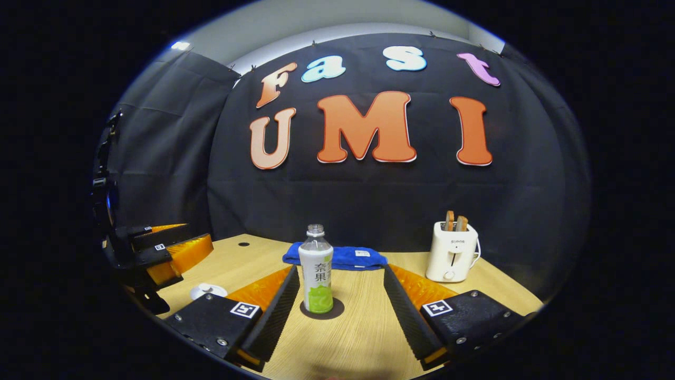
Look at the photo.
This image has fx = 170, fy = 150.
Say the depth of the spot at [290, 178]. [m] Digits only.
0.632
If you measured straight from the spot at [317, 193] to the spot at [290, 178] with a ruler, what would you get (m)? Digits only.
0.132
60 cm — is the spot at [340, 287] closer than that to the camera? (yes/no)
Yes.
